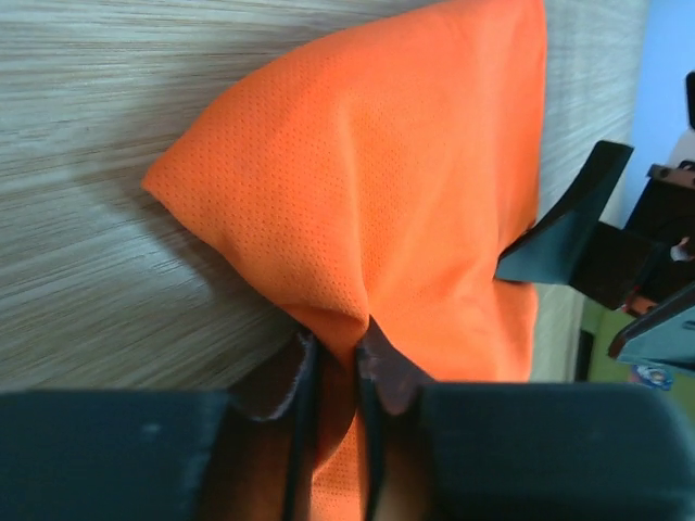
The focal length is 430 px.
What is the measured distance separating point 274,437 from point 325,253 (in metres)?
0.069

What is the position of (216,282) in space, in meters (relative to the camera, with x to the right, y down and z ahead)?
(-0.037, 0.006, 0.119)

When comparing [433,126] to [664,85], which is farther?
[664,85]

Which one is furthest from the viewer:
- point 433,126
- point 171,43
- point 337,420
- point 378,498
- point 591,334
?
point 591,334

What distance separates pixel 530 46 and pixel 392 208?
0.492ft

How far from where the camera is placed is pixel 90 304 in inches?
3.70

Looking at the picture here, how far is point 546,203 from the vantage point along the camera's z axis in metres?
0.354

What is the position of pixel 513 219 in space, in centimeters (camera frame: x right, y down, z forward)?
(9.8, -2.6, 25.2)

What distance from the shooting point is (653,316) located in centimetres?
19.1

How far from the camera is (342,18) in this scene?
0.139 metres

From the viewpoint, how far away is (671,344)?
0.644ft

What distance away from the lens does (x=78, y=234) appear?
0.090 m

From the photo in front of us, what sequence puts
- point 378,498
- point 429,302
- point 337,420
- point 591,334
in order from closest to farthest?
1. point 378,498
2. point 337,420
3. point 429,302
4. point 591,334

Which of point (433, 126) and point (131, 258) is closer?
point (131, 258)

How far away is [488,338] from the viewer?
0.758ft

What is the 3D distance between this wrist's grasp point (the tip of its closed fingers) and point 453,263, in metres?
0.069

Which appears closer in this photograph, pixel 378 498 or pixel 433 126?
pixel 378 498

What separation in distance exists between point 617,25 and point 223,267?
52.7cm

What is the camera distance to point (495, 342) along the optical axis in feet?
0.788

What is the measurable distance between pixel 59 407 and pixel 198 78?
0.303 feet

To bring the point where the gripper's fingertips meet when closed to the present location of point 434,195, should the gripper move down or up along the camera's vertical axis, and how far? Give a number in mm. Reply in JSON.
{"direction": "up", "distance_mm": 45}

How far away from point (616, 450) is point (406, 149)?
5.01 inches

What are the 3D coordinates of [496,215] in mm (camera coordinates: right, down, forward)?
(80, -25, 229)

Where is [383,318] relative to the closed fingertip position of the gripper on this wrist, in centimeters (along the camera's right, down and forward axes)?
(1.7, 0.4, 1.8)

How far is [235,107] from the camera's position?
0.335 ft

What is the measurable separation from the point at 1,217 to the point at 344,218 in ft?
0.248

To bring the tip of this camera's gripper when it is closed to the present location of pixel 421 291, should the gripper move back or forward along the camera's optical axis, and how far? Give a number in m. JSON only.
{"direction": "forward", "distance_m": 0.032}
